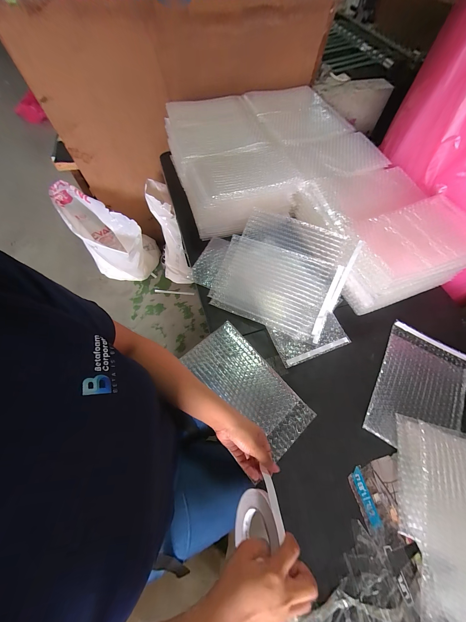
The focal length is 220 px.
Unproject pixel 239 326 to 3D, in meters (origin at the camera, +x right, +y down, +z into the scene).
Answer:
(0.017, 0.041, 0.585)

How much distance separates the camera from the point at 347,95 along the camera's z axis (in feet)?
3.118

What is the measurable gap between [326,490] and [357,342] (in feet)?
1.089

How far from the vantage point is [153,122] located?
2.858ft

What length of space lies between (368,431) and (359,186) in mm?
646

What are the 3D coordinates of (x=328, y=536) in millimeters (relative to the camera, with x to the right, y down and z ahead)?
(168, 399, 394)

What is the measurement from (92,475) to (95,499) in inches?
0.81

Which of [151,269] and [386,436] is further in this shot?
[151,269]

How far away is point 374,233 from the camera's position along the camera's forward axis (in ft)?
1.807

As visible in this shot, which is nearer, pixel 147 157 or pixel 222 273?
pixel 222 273

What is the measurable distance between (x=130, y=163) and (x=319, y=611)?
1500 mm

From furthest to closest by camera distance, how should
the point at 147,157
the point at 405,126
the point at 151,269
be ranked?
the point at 151,269
the point at 147,157
the point at 405,126

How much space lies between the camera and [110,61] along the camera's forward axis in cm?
66.7

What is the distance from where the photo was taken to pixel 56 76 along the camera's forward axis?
2.315 ft

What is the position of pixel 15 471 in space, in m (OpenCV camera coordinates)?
(-0.194, 0.143, 0.198)

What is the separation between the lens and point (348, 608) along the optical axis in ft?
1.185

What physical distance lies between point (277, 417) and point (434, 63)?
3.384ft

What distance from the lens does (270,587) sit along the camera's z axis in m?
0.263

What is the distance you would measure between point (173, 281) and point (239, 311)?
1029mm

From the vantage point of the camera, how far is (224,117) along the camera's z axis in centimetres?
77.3

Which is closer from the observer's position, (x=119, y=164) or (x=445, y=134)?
(x=445, y=134)

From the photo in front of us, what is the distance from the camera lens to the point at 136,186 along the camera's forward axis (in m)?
1.149

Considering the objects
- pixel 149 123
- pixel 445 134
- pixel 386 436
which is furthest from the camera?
pixel 149 123
